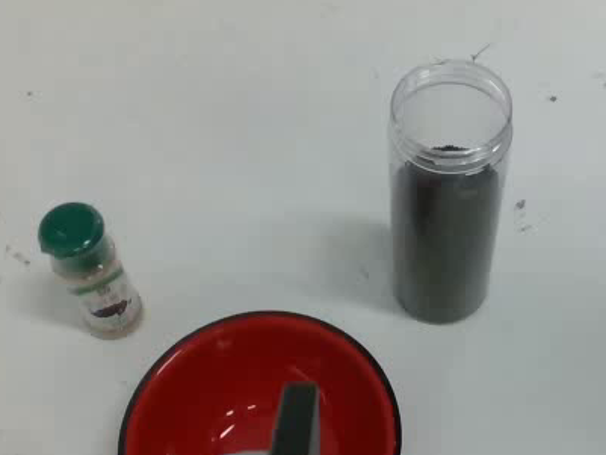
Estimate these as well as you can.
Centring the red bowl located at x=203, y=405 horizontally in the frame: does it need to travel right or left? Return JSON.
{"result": "right"}
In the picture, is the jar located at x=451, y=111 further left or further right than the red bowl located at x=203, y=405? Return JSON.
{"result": "right"}
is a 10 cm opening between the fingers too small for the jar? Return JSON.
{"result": false}
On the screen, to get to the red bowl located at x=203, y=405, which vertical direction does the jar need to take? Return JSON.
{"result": "down"}
